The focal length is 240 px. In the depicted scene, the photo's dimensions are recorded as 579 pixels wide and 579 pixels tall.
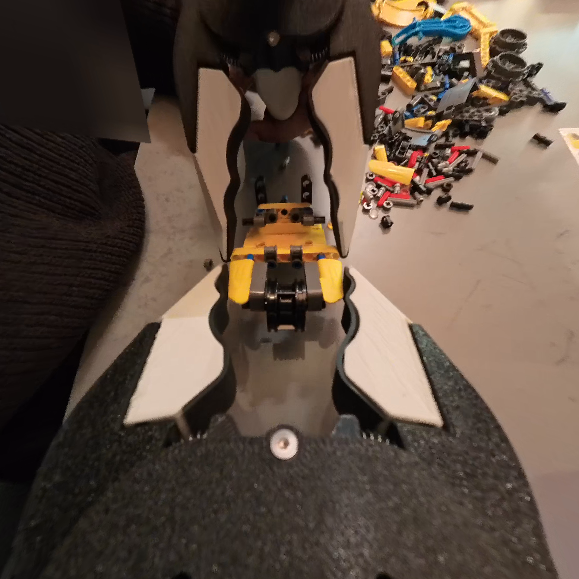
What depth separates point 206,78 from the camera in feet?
0.42

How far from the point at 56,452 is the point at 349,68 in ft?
0.61

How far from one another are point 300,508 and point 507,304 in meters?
0.20

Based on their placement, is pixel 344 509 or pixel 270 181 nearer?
pixel 344 509

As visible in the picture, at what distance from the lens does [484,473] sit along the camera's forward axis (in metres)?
0.05

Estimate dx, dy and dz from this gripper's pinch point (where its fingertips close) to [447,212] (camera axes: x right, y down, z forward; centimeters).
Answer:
(13.0, -4.9, 4.8)

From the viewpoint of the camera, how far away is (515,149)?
224mm

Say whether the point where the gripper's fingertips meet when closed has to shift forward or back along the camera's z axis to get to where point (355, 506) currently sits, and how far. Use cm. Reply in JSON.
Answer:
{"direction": "back", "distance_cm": 10.9}

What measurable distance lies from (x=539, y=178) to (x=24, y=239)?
377mm

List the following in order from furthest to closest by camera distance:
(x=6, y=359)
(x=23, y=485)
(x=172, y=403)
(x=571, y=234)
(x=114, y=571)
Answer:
1. (x=23, y=485)
2. (x=571, y=234)
3. (x=6, y=359)
4. (x=172, y=403)
5. (x=114, y=571)

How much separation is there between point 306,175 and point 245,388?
15.0cm

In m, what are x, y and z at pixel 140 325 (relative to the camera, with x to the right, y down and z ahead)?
(-0.106, 0.026, 0.173)

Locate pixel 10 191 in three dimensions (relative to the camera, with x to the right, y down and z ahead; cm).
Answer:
(-15.4, -5.4, 13.4)

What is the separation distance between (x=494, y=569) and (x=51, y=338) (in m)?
0.19

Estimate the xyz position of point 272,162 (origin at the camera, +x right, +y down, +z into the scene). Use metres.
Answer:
(-0.016, -0.120, 0.230)

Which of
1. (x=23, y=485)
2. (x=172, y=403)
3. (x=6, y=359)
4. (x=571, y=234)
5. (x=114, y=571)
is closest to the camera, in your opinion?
(x=114, y=571)

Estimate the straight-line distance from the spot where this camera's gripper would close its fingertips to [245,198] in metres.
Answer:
0.10

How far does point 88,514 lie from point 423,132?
31.3 cm

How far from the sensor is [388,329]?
0.09 m

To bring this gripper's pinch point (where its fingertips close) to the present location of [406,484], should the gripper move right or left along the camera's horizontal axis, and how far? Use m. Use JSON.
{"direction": "right", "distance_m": 0.022}

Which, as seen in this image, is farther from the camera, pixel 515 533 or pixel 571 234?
pixel 571 234

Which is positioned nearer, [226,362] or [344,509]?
[344,509]

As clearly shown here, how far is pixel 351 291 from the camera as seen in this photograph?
11.2 cm

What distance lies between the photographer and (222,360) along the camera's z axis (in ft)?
0.25

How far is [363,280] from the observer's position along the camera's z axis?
0.388 feet

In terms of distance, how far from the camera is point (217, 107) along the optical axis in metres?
0.13

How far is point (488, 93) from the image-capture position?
9.33 inches
